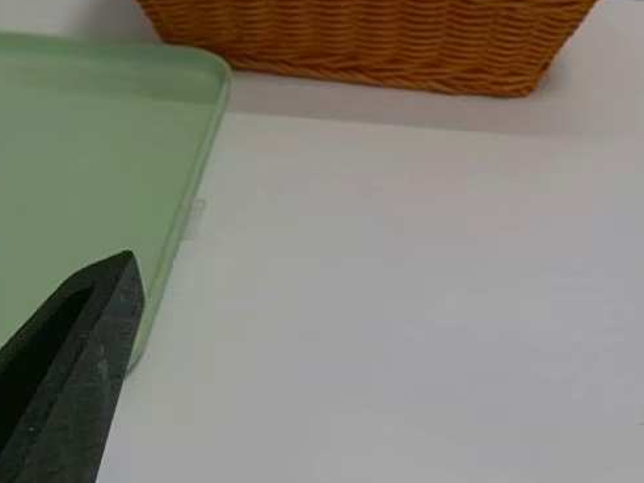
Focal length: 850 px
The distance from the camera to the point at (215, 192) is 42.7 cm.
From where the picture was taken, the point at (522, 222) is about 41.5 cm away.
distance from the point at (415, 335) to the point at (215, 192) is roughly 13.3 cm
